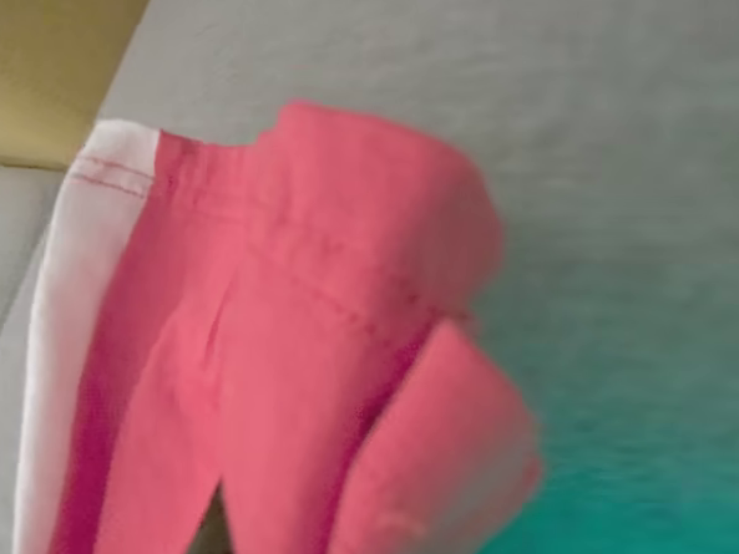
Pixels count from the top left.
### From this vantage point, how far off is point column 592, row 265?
10.0 cm.

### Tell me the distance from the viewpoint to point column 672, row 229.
9.6 cm.

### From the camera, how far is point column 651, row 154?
10.2 cm.

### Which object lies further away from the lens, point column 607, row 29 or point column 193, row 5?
Point column 193, row 5.

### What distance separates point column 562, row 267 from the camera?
10.3 cm.

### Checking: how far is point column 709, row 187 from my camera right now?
9.5 cm.

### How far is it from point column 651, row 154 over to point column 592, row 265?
1.9 cm.

